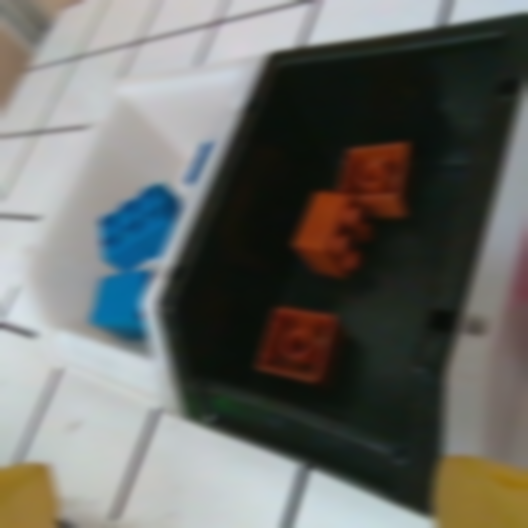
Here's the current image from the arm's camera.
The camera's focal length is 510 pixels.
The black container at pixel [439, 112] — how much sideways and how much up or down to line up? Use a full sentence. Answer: Along its own axes, the gripper should go toward the black container at pixel [439, 112] by 9.2 cm to the right and 4.5 cm up.
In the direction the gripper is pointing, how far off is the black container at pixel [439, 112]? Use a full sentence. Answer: The remaining forward travel before the fingers are even with the black container at pixel [439, 112] is 17.8 cm.
